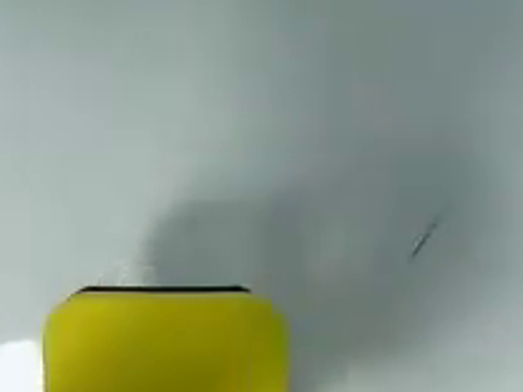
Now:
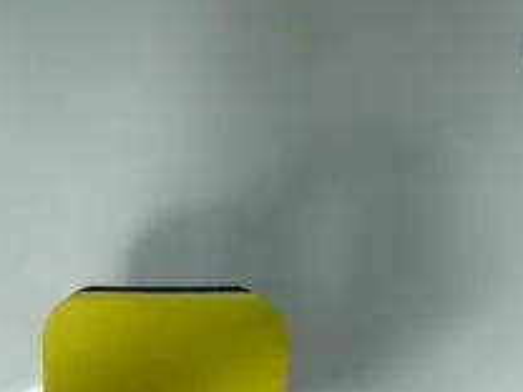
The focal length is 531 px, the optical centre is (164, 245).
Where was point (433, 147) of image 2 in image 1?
hidden
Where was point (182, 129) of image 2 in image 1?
[11, 284]
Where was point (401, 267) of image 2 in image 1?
out of view
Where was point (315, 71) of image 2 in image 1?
[151, 246]
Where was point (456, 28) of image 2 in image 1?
[332, 210]
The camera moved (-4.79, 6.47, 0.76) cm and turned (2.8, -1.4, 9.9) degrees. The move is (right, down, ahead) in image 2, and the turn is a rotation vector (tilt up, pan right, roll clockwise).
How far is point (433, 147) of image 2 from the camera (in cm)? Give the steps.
Same point in image 1: hidden, so can't triangulate
Depth: about 15.7 cm
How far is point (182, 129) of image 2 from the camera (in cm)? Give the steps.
Same point in image 1: (11, 284)
Lens distortion: small
Corrected for the turn = (11, 284) rotated by (-2.8, 1.4, -9.9) degrees = (35, 334)
Shift in y = 334 - 129 = 205 px
Pixels from centre = 334 - 245 = 89 px
Depth = (focal length * move down - pixels from centre * move ahead) / shift = (531 * 6.47 - 89 * 0.76) / 205 = (3435.57 - 67.64) / 205 = 3367.93 / 205 = 16.4 cm
